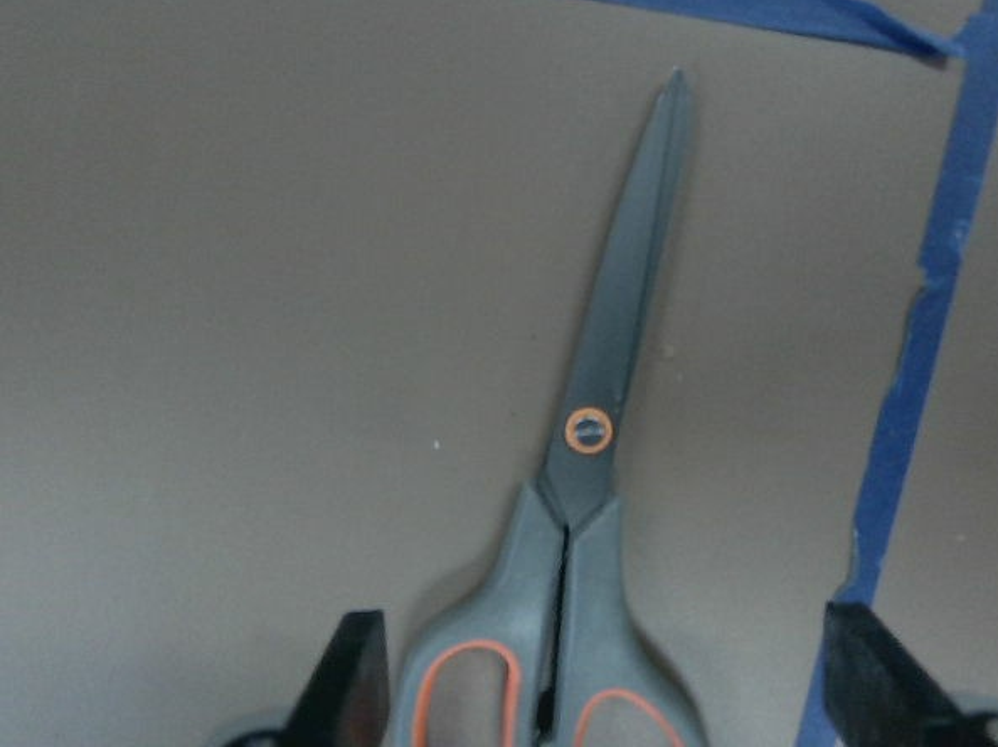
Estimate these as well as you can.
Is the handle near (507, 619) found on the right side of the jaws from the camera's view?
A. Yes
B. No
-> B
Is the scissors found on the right side of the jaws from the camera's view?
A. No
B. Yes
-> A
If the end effector travels 2 inches straight along where it's pointed, does it stop short of the handle near (507, 619)?
A. Yes
B. No
-> B
